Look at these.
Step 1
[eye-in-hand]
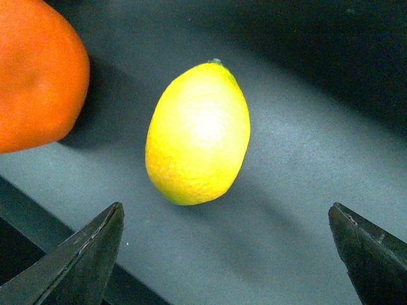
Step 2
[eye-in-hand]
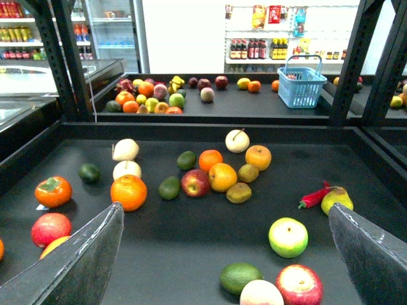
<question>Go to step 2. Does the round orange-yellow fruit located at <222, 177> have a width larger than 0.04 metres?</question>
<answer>yes</answer>
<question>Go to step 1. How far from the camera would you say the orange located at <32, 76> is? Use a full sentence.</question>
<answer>The range from the camera to the orange located at <32, 76> is 0.126 metres.</answer>
